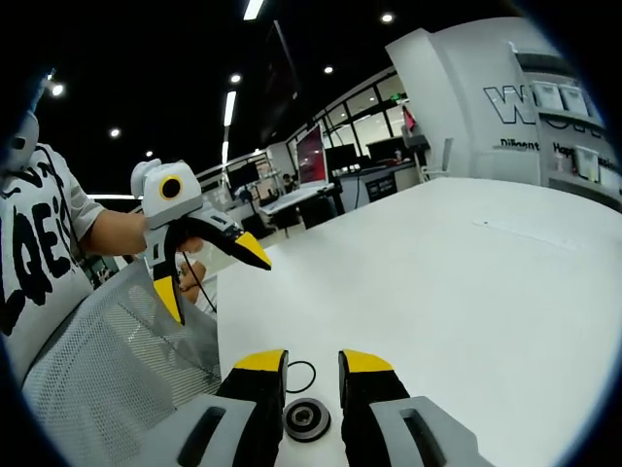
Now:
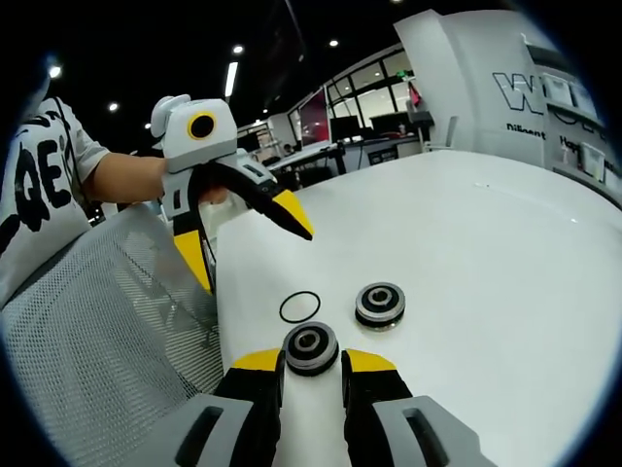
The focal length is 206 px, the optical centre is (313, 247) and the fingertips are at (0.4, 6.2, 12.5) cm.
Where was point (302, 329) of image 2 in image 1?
[298, 404]
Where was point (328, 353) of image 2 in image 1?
[322, 425]
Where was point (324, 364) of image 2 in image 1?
[317, 435]
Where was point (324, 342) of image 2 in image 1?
[317, 417]
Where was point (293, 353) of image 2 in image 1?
[290, 425]
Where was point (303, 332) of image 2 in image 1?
[299, 407]
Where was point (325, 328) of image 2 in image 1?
[318, 405]
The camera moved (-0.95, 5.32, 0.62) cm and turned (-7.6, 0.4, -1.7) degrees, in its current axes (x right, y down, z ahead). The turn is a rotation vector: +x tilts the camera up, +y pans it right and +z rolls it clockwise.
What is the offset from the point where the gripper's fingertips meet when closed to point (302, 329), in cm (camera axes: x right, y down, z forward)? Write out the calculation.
In image 1: (298, 404)
Lens distortion: too large to triangulate
Depth ≈ 15.4 cm
Right of the camera ≈ -0.9 cm
Down from the camera ≈ 6.4 cm
Offset = (right, down, depth) - fingertips = (-0.9, 6.4, 15.4) - (0.4, 6.2, 12.5) = (-1.3, 0.2, 2.9) cm
Between the fingers? no
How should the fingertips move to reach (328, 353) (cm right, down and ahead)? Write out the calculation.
In image 1: (322, 425)
Lens distortion: too large to triangulate
Depth ≈ 13.2 cm
Right of the camera ≈ 1.1 cm
Down from the camera ≈ 7.5 cm
Offset = (right, down, depth) - fingertips = (1.1, 7.5, 13.2) - (0.4, 6.2, 12.5) = (0.7, 1.3, 0.7) cm
Between the fingers? maybe
